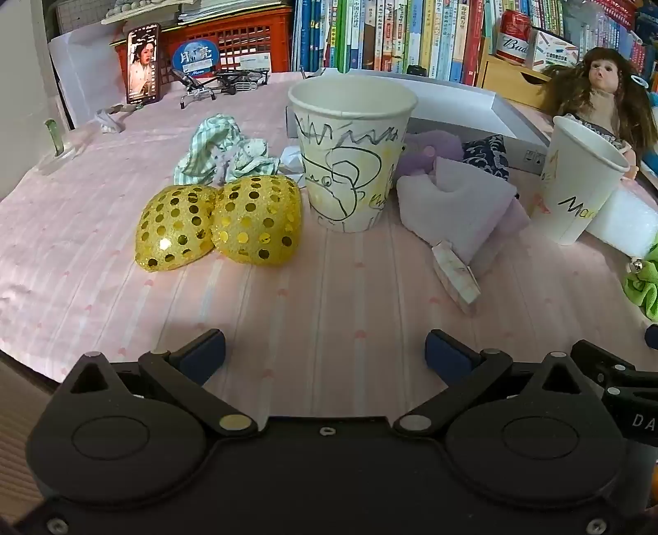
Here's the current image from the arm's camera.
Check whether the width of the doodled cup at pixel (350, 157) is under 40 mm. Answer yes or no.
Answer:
No.
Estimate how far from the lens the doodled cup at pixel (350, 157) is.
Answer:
158 mm.
